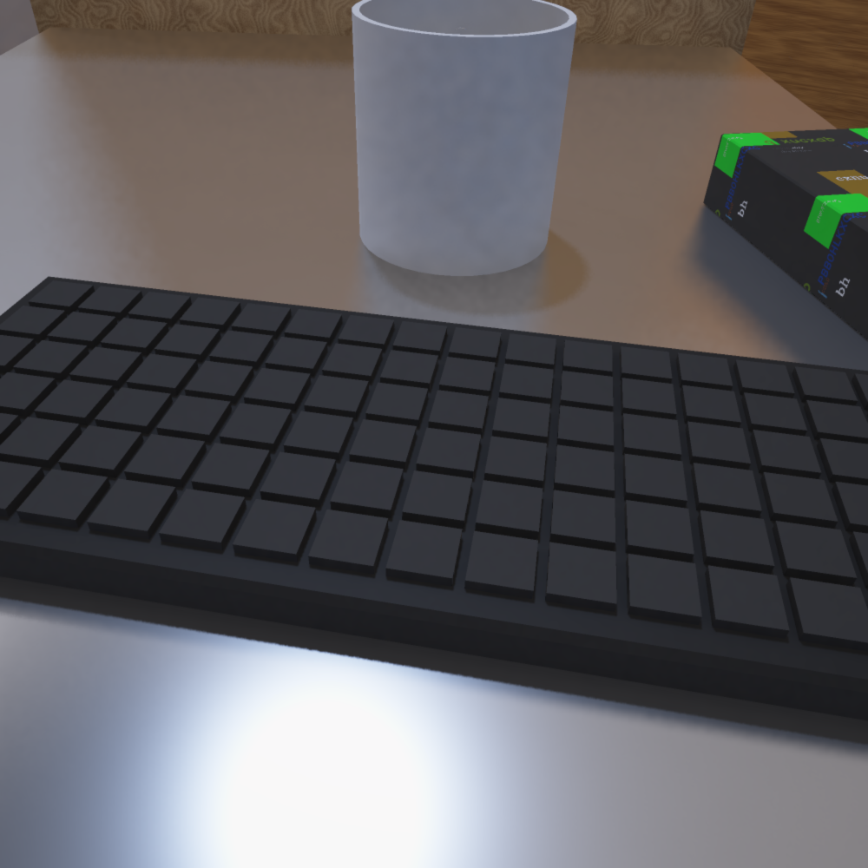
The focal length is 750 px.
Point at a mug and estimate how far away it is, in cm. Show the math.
Pixel: (459, 129)
Edge pixels: (357, 138), (561, 138)
Size in pixels = 561 - 357 = 204 px
True size ≈ 8.6 cm
Distance = focal length × true size / size in pixels = 750 × 8.6 / 204 = 31.6 cm
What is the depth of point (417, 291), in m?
0.316
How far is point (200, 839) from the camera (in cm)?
14.6
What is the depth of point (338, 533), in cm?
18.6
